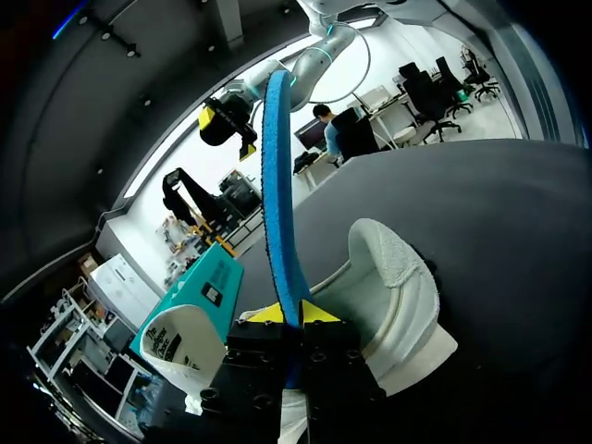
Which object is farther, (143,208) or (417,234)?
(143,208)

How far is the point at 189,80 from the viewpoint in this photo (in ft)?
6.929

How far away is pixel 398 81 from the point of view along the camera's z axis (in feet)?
8.634

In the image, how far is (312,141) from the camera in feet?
9.198

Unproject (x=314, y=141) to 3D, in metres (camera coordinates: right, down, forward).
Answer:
(0.314, -1.322, 2.801)

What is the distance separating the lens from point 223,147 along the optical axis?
9.214 feet

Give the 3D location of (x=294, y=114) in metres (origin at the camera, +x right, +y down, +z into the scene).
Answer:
(0.015, -1.841, 2.822)

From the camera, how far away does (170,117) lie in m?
2.258

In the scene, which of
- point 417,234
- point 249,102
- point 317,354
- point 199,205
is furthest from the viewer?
point 199,205

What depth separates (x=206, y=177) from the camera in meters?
2.879

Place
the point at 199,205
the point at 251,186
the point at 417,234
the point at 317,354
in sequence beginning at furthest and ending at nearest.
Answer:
the point at 251,186, the point at 199,205, the point at 417,234, the point at 317,354

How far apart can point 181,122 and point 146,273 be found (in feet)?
8.084

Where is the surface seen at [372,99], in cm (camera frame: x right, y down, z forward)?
(144.0, -233.3, 281.4)

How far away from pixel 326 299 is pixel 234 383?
97mm

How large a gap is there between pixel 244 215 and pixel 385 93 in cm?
340.6

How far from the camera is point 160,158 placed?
8.337 ft

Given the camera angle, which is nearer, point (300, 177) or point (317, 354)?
point (317, 354)

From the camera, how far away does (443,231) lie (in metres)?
0.187

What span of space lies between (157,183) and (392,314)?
3766 millimetres

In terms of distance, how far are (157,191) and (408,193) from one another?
12.123 ft

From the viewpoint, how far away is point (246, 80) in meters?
0.407

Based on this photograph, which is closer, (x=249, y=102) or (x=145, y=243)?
(x=249, y=102)

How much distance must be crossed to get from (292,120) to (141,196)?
3044mm
